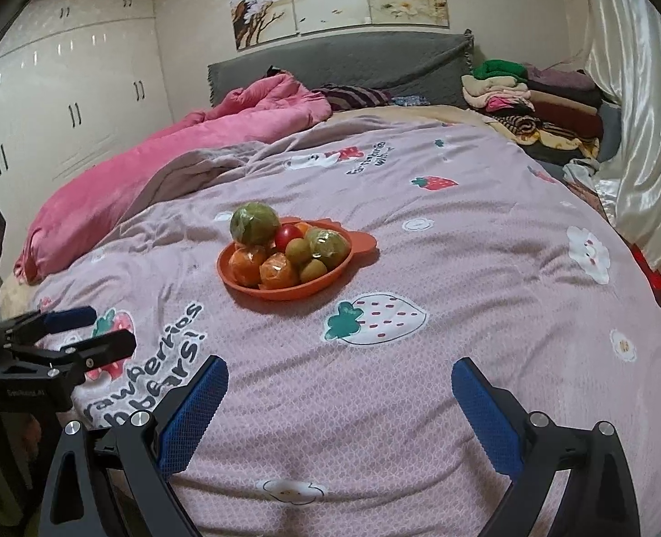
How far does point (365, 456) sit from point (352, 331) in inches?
3.75

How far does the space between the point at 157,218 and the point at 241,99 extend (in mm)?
1216

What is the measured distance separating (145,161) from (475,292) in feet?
2.23

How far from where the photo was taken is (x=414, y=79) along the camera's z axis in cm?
159.5

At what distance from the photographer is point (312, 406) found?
158 millimetres

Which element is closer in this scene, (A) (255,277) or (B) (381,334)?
(B) (381,334)

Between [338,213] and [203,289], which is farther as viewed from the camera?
[338,213]

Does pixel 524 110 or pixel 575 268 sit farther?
pixel 524 110

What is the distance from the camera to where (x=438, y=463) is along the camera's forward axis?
11.7cm

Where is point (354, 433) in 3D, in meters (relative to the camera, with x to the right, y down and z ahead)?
(0.013, 0.095, 0.140)

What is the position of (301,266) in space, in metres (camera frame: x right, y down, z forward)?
(-0.025, -0.002, 0.243)

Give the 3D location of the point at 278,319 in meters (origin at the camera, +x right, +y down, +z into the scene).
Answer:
(-0.044, 0.043, 0.229)

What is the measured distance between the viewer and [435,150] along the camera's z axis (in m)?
0.56

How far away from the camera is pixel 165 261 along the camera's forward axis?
32.8 cm

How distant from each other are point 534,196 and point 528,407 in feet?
1.14

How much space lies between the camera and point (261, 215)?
262 mm

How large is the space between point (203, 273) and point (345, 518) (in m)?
0.27

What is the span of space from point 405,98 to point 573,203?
1.62 meters

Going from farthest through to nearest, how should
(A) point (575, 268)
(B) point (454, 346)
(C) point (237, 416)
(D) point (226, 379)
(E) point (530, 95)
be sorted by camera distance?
(E) point (530, 95)
(A) point (575, 268)
(B) point (454, 346)
(C) point (237, 416)
(D) point (226, 379)

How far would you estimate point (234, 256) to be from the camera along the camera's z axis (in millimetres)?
261

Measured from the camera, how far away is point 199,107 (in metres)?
2.19

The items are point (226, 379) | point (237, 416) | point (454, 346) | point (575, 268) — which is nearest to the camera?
point (226, 379)

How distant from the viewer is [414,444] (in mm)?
129
